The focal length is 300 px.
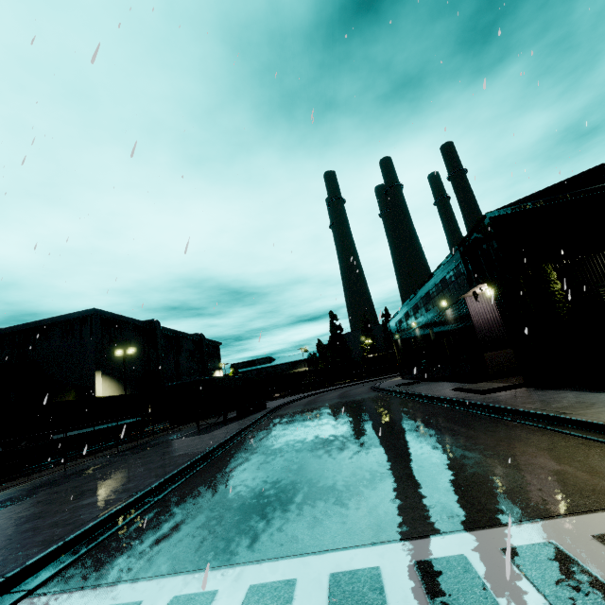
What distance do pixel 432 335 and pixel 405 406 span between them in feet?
32.9

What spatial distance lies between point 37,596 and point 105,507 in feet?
10.7

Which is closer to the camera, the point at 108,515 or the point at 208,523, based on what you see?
the point at 208,523

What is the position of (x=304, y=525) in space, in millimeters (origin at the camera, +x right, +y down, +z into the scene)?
(41, 3861, 5246)

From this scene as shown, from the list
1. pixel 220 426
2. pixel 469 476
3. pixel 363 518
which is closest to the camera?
pixel 363 518

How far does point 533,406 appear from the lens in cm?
962

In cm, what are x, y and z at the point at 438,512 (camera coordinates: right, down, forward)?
(215, 334, 480)

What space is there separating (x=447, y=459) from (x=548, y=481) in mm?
2237

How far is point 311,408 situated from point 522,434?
1993 cm

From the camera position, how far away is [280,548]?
183 inches

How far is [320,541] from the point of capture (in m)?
4.63

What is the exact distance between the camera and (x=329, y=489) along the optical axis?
6703mm

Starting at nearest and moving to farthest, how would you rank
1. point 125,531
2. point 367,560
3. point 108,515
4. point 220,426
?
point 367,560, point 125,531, point 108,515, point 220,426

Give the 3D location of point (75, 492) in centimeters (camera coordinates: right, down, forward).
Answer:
(-759, 632, 1009)

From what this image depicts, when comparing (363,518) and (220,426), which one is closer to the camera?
(363,518)

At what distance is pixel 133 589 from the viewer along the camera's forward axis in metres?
4.32

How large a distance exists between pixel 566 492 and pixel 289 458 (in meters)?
7.42

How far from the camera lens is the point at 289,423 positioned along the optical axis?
1906 centimetres

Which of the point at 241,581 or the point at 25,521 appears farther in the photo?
the point at 25,521

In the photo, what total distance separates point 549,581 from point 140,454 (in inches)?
716

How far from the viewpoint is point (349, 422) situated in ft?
50.3

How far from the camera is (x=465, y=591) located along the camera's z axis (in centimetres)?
314

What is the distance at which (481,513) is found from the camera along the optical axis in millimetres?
4531
